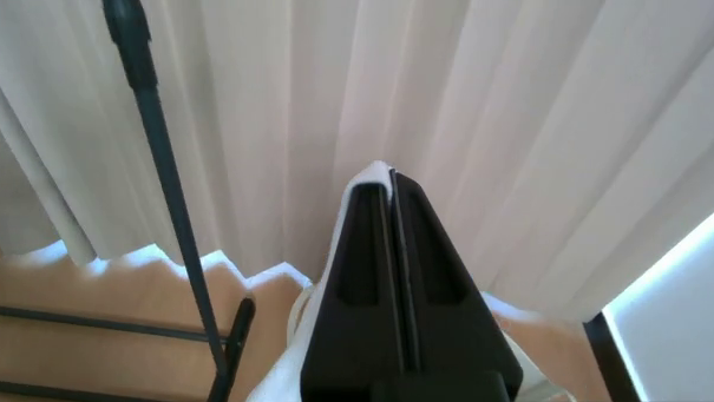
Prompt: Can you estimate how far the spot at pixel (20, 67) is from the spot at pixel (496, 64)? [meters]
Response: Straight-line distance, the spot at pixel (496, 64) to the spot at pixel (20, 67): 0.815 meters.

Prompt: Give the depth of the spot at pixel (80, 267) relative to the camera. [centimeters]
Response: The spot at pixel (80, 267) appears at a camera distance of 106.6 centimeters.

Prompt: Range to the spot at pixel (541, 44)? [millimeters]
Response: The depth of the spot at pixel (541, 44) is 587 millimeters.

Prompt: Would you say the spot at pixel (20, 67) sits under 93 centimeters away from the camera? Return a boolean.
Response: True

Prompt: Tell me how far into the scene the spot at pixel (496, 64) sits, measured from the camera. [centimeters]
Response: The spot at pixel (496, 64) appears at a camera distance of 61.7 centimeters.

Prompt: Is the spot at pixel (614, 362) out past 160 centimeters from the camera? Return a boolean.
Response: False

